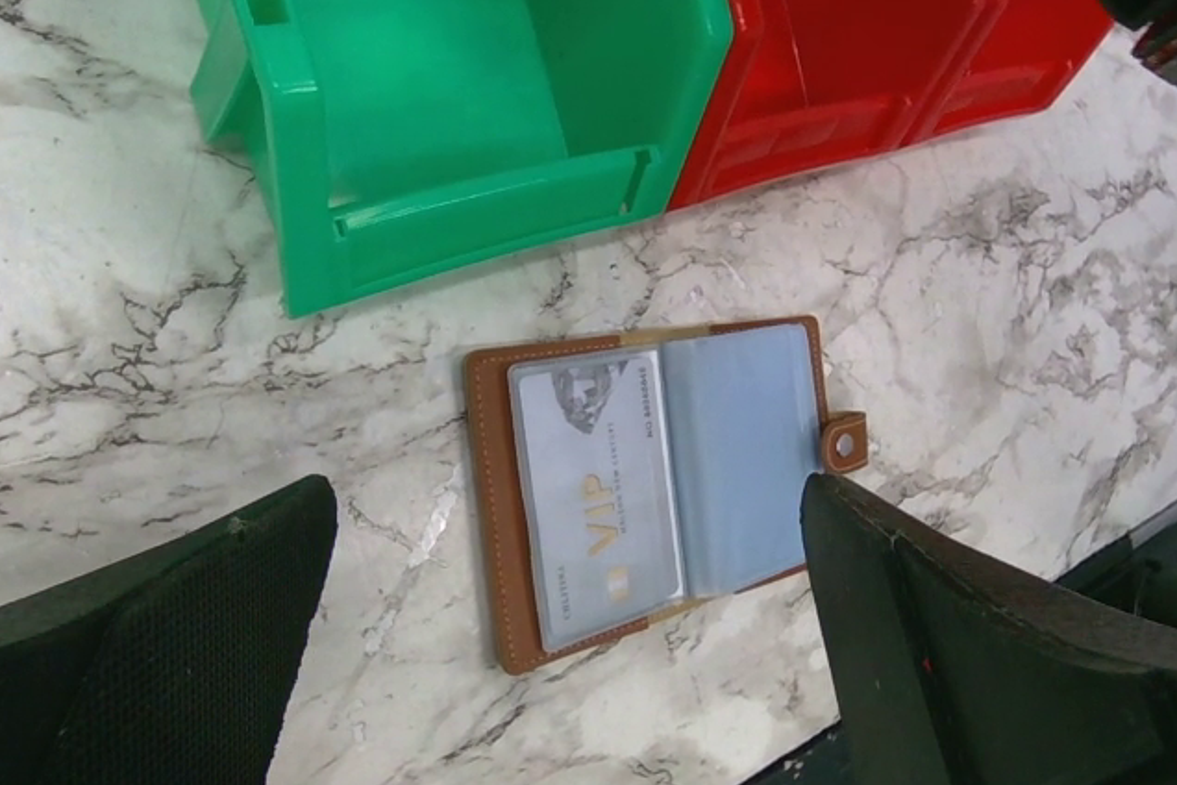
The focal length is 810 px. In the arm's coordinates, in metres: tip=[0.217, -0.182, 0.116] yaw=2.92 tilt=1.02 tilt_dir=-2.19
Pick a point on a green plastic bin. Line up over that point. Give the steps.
Green plastic bin: pixel (454, 84)
Where the gripper would land: (387, 461)
Offset right in the image ≈ 0.018 m
Offset up in the image ≈ 0.117 m
Image right, in the arm's axes = (cos(yaw), sin(yaw)) = (cos(2.92), sin(2.92)) = (-0.976, 0.220)
Image up, in the arm's axes = (-sin(yaw), cos(yaw)) = (-0.220, -0.976)
Move = offset right × image right + offset up × image up = 0.018 × (-0.976, 0.220) + 0.117 × (-0.220, -0.976) = (-0.043, -0.110) m
Goal = tip + move = (0.217, -0.182) + (-0.043, -0.110) = (0.174, -0.292) m
Length of the move = √((-0.043)² + (-0.110)²) = 0.118 m
Lined up already (within 0.02 m)? 0.118 ≥ 0.02, so no
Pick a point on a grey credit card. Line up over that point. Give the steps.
Grey credit card: pixel (585, 398)
Where the gripper would land: (387, 461)
Offset right in the image ≈ 0.064 m
Offset up in the image ≈ 0.020 m
Image right, in the arm's axes = (cos(yaw), sin(yaw)) = (cos(2.92), sin(2.92)) = (-0.976, 0.220)
Image up, in the arm's axes = (-sin(yaw), cos(yaw)) = (-0.220, -0.976)
Move = offset right × image right + offset up × image up = 0.064 × (-0.976, 0.220) + 0.020 × (-0.220, -0.976) = (-0.067, -0.005) m
Goal = tip + move = (0.217, -0.182) + (-0.067, -0.005) = (0.150, -0.187) m
Length of the move = √((-0.067)² + (-0.005)²) = 0.067 m
Lined up already (within 0.02 m)? 0.067 ≥ 0.02, so no
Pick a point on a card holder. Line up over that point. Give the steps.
Card holder: pixel (744, 398)
Where the gripper would land: (387, 461)
Offset right in the image ≈ 0.128 m
Offset up in the image ≈ 0.020 m
Image right, in the arm's axes = (cos(yaw), sin(yaw)) = (cos(2.92), sin(2.92)) = (-0.976, 0.220)
Image up, in the arm's axes = (-sin(yaw), cos(yaw)) = (-0.220, -0.976)
Move = offset right × image right + offset up × image up = 0.128 × (-0.976, 0.220) + 0.020 × (-0.220, -0.976) = (-0.129, 0.009) m
Goal = tip + move = (0.217, -0.182) + (-0.129, 0.009) = (0.088, -0.173) m
Length of the move = √((-0.129)² + 0.009²) = 0.129 m
Lined up already (within 0.02 m)? 0.129 ≥ 0.02, so no
